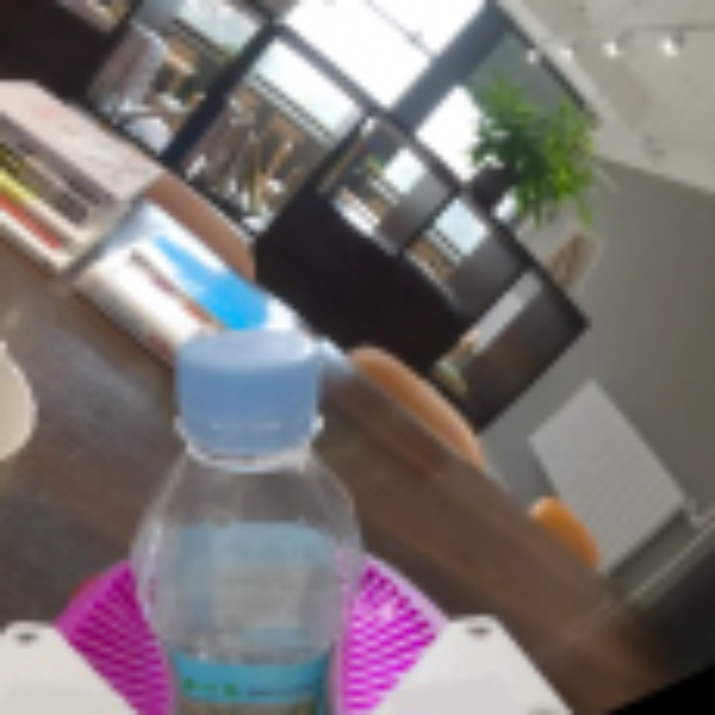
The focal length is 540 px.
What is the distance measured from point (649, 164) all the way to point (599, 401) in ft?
9.206

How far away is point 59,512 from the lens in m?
0.287

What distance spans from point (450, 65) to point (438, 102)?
48.2 centimetres

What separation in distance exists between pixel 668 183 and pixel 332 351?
16.606 feet

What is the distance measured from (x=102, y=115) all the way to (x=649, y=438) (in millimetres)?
3670

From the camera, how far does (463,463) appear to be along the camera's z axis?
1023mm

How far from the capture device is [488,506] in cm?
95.2

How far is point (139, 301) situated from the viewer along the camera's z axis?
0.487 metres

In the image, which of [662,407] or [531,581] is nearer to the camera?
[531,581]

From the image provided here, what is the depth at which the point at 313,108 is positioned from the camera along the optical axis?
16.885 feet

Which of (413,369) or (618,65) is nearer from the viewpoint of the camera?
(413,369)

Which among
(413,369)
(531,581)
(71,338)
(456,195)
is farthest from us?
(413,369)

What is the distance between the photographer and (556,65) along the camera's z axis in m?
5.525

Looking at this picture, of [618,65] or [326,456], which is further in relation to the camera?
[618,65]

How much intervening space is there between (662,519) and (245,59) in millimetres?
3194

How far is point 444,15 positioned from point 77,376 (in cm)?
632.7

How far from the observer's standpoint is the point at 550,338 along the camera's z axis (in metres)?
2.080

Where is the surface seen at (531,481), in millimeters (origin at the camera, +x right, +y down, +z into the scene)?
(1387, 956, 4011)

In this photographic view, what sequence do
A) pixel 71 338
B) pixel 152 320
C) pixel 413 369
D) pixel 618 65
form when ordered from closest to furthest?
pixel 71 338 → pixel 152 320 → pixel 413 369 → pixel 618 65

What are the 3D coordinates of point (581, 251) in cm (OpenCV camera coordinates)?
(88.4, -38.5, 195.0)

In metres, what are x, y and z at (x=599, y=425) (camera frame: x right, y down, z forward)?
(1.799, 0.504, 3.666)

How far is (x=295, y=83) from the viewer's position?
197.06 inches

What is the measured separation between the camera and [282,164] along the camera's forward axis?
5.259 m
